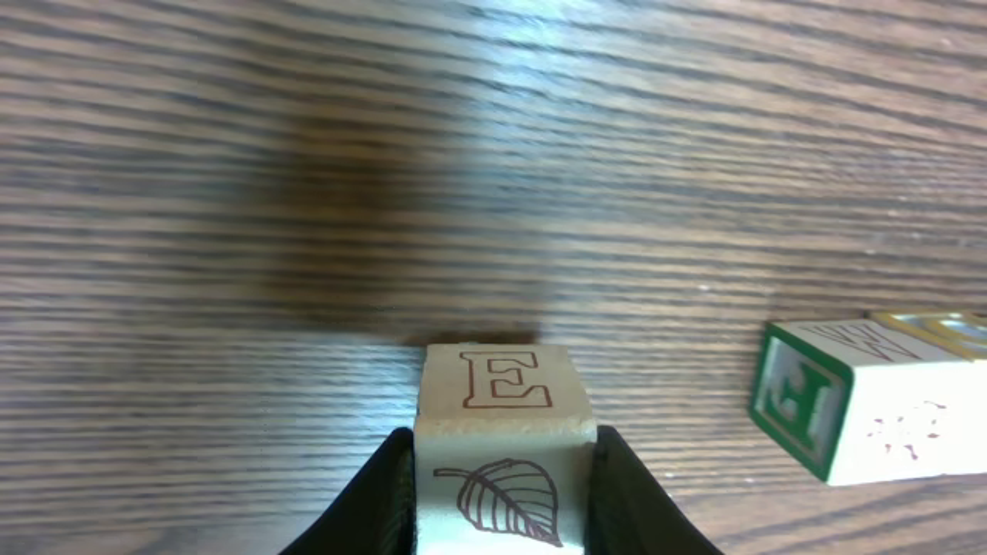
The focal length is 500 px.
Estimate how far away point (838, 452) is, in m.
0.110
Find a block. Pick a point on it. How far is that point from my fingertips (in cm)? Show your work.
Where the fingertips would meet: pixel (490, 456), depth ~ 9.5 cm
Block: pixel (505, 424), depth ~ 8.4 cm
Ahead = object depth - fingertip depth = 8.4 - 9.5 = -1.1 cm
Right of the fingertips ~ 0.3 cm
Down from the fingertips ~ -0.9 cm
Total distance = sqrt(ahead**2 + right**2 + down**2) = sqrt((-1.1)**2 + 0.3**2 + (-0.9)**2) = 1.5 cm
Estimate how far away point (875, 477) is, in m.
0.113
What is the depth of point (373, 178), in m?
0.105
